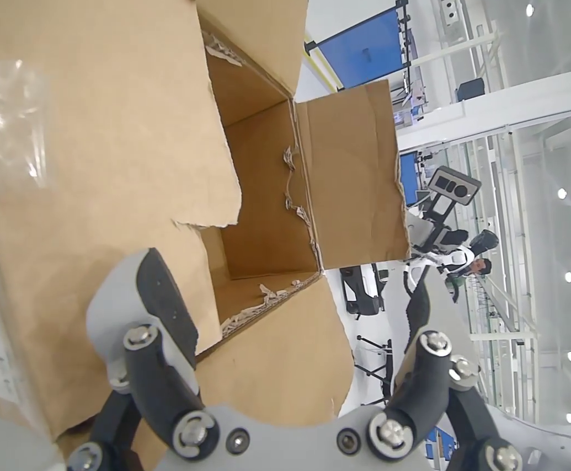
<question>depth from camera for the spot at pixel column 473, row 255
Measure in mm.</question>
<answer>Roughly 2330 mm from the viewpoint.</answer>
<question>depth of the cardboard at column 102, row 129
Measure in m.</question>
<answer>The camera is 0.124 m from the cardboard at column 102, row 129.</answer>
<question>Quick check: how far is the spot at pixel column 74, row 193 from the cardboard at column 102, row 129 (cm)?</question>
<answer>Best guess: 3.5 cm.</answer>
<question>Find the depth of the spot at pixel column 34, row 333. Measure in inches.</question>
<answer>3.5 in from the camera.</answer>
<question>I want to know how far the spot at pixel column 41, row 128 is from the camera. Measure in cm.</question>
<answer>Depth: 10.3 cm.</answer>
